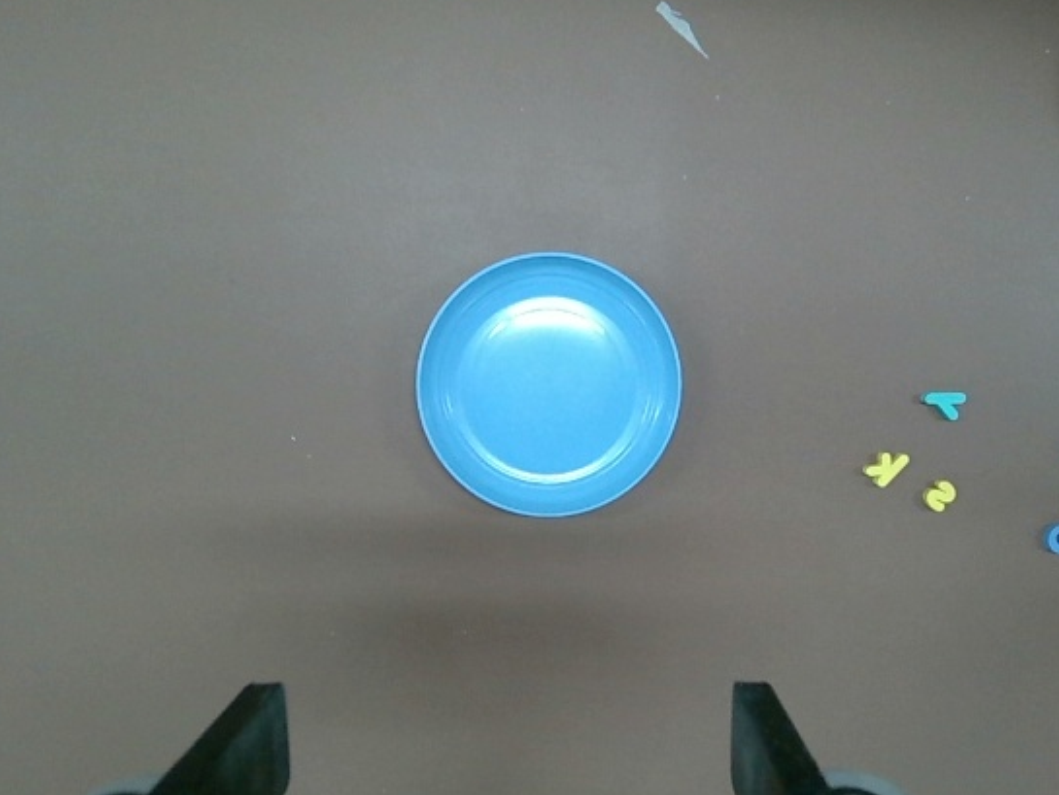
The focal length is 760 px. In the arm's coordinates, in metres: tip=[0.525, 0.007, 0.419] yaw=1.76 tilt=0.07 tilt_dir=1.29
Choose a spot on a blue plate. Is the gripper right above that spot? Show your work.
Blue plate: at (546, 376)
Where the gripper would land: (513, 431)
Gap right in the picture ≈ 0.026 m
Gap up in the picture ≈ 0.042 m
Picture right, in the arm's axes = (cos(yaw), sin(yaw)) = (cos(1.76), sin(1.76)) = (-0.188, 0.982)
Picture up, in the arm's axes = (-sin(yaw), cos(yaw)) = (-0.982, -0.188)
Move = gap right * picture right + gap up * picture up = 0.026 * (-0.188, 0.982) + 0.042 * (-0.982, -0.188) = (-0.046, 0.018) m
Target = tip + move = (0.525, 0.007) + (-0.046, 0.018) = (0.479, 0.025) m
Distance to move = sqrt((-0.046)^2 + 0.018^2) = 0.049 m
Lined up (within 0.02 m)? 0.049 >= 0.02, so no
